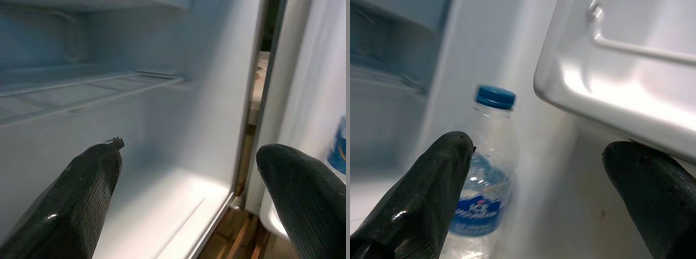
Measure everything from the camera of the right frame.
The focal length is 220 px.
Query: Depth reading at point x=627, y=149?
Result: 0.083m
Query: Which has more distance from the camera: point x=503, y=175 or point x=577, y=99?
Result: Point x=503, y=175
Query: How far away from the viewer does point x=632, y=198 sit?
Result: 0.081m
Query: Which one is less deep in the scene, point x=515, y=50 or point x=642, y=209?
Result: Point x=642, y=209
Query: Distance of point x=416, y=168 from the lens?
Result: 0.066m
